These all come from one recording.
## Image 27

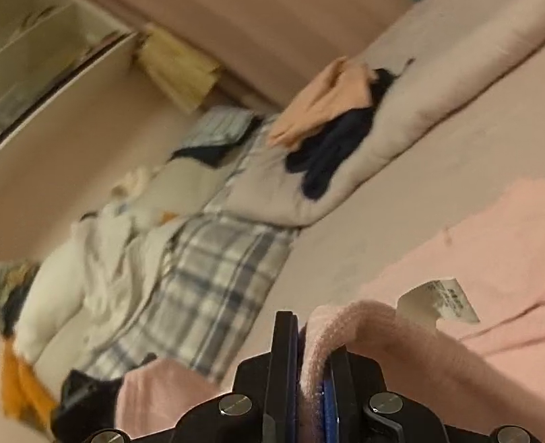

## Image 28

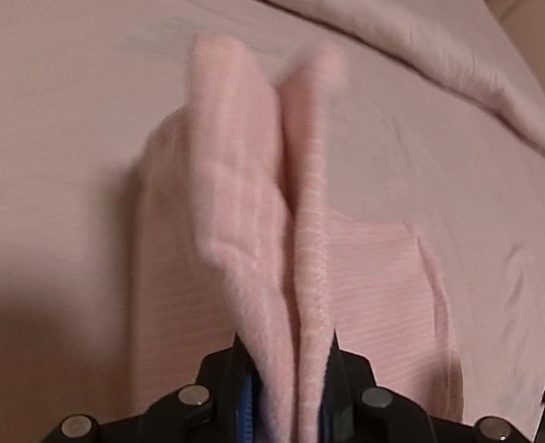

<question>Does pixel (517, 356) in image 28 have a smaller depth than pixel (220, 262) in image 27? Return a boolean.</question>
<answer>true</answer>
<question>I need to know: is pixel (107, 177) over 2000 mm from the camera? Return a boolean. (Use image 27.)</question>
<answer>false</answer>
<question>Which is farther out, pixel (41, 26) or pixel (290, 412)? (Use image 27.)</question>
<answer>pixel (41, 26)</answer>
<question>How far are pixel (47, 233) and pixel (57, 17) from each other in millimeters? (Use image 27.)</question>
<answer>750</answer>
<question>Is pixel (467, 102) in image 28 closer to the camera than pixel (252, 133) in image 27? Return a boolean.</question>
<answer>true</answer>
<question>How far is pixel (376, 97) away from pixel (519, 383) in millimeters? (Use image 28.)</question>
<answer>306</answer>
